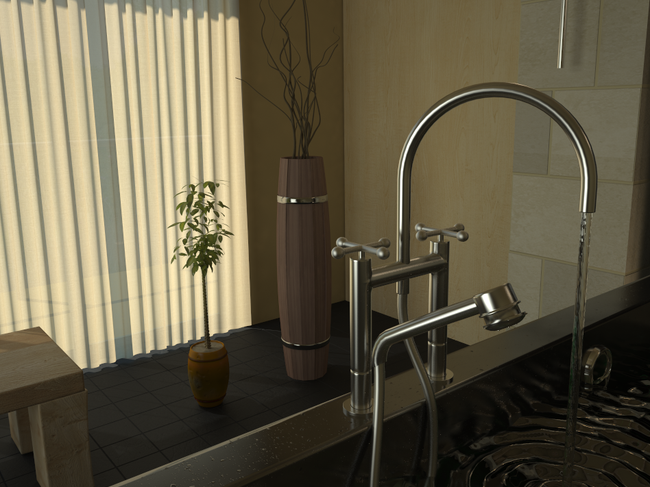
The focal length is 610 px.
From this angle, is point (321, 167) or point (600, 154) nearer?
point (600, 154)

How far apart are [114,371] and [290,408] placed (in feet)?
2.99

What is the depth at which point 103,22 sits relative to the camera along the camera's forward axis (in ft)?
8.51

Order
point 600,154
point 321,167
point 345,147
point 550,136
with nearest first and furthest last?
point 600,154 → point 550,136 → point 321,167 → point 345,147

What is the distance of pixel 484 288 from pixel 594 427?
1919 mm

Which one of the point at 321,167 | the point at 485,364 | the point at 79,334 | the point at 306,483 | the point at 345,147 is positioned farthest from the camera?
the point at 345,147

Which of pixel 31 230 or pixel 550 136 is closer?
pixel 550 136

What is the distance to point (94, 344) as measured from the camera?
9.19ft

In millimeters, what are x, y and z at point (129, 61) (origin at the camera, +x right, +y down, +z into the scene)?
(-868, -809, 2691)

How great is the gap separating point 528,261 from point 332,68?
67.3 inches

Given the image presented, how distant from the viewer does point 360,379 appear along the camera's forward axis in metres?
0.86

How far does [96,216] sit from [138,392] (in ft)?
2.62

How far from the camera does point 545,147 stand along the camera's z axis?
7.23ft

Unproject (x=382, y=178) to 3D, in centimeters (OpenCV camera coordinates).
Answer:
(32, -36, 337)

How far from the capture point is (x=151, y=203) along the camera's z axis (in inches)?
113

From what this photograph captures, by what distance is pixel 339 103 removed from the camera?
3.52m

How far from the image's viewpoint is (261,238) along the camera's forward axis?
3.34 m

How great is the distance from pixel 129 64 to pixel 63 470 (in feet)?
5.57

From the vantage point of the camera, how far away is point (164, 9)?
2755 mm

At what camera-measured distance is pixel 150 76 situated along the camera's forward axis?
2.76 metres

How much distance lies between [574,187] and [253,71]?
5.73 feet

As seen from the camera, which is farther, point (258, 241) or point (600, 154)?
point (258, 241)

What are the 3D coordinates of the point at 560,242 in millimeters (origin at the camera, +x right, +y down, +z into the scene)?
(861, -3, 2216)
